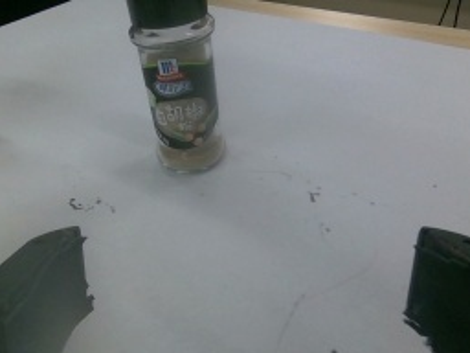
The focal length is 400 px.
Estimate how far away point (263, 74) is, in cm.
32.0
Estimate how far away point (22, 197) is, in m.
0.233
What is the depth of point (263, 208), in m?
0.207
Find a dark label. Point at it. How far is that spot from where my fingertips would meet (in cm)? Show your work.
Where the fingertips would meet: pixel (242, 243), depth ≈ 11.2 cm
Dark label: pixel (180, 81), depth ≈ 19.6 cm
Ahead = object depth - fingertip depth = 19.6 - 11.2 = 8.4 cm
Right of the fingertips ≈ -2.3 cm
Down from the fingertips ≈ -7.4 cm
Straight-line distance = sqrt(ahead^2 + right^2 + down^2) = sqrt(8.4^2 + (-2.3)^2 + (-7.4)^2) = 11.4 cm
